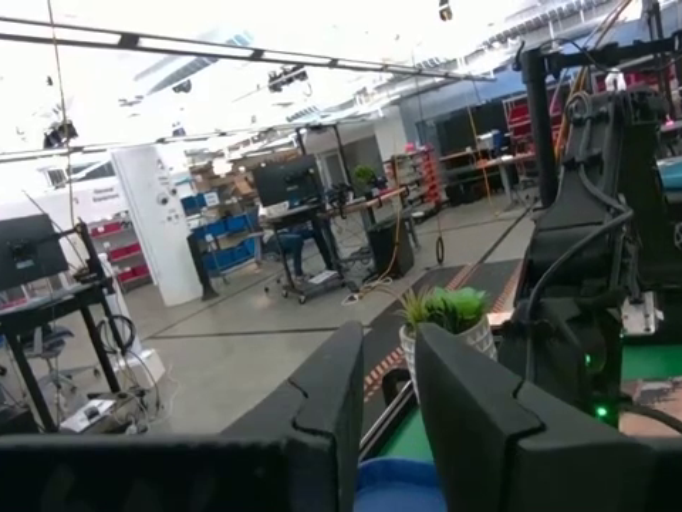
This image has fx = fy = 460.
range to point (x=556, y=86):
1.112m.
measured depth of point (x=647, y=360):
0.740m.
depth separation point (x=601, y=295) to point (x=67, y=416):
3.197m.
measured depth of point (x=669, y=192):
0.880m.
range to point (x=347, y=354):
0.086m.
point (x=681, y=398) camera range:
0.636m.
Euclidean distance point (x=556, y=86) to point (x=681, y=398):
0.782m.
